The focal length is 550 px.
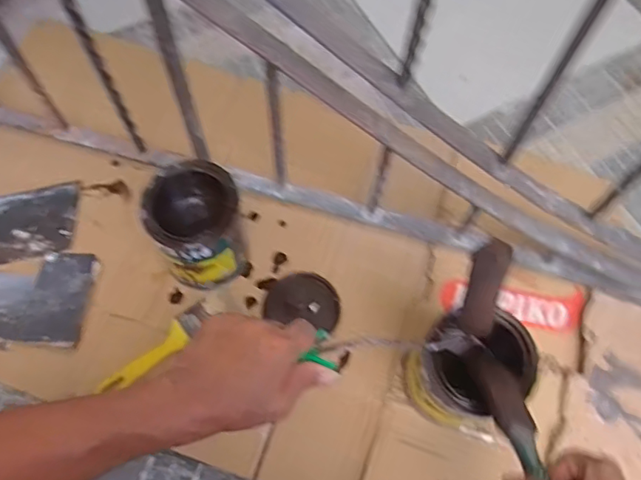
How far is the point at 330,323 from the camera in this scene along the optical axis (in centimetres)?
67.4

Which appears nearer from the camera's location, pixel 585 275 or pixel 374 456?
pixel 374 456

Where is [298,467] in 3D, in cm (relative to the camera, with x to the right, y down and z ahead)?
(-2.5, 25.1, 60.9)

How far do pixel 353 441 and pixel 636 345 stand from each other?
1.179ft

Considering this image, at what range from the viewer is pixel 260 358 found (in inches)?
16.84

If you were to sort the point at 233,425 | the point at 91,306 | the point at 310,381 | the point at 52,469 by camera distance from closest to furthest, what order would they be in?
1. the point at 52,469
2. the point at 233,425
3. the point at 310,381
4. the point at 91,306

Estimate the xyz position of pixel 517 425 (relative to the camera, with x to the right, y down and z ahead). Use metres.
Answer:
(0.159, 0.151, 0.450)

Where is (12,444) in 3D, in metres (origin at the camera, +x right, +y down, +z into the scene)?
(-0.188, 0.125, 0.333)

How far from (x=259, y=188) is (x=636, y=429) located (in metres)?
0.53

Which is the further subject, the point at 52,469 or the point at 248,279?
the point at 248,279

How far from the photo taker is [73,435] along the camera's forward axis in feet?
1.18

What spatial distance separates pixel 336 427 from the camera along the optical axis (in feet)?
2.05

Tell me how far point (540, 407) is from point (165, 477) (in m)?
0.43

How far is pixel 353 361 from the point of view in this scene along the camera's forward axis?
25.76 inches

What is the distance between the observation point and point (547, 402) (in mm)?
633

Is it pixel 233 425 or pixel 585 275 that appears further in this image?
pixel 585 275

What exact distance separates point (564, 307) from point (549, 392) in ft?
0.36

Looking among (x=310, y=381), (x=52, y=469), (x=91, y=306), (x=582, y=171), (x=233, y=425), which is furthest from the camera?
(x=582, y=171)

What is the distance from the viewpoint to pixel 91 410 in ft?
1.23

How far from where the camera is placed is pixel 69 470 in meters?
0.35

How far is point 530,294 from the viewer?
27.54 inches

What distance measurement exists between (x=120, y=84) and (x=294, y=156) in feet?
0.92

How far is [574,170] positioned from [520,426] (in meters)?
0.44
